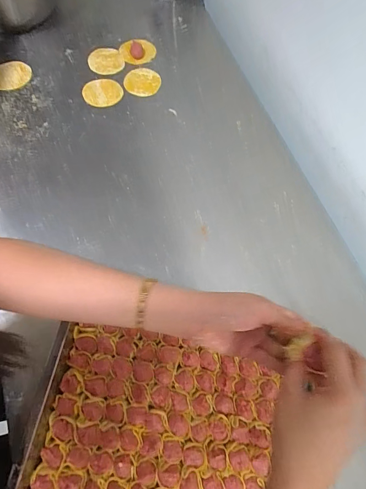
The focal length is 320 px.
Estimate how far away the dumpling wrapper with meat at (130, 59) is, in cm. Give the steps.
Edge pixels: (119, 50), (156, 50)
Physical size ≈ 9.0 cm
Size in pixels = 156 - 119 = 37 px
Depth = focal length × physical size / size in pixels = 320 × 9.0 / 37 = 77.8 cm
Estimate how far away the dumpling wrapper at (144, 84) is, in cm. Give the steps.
Edge pixels: (123, 82), (161, 82)
Physical size ≈ 8.7 cm
Size in pixels = 161 - 123 = 38 px
Depth = focal length × physical size / size in pixels = 320 × 8.7 / 38 = 73.3 cm
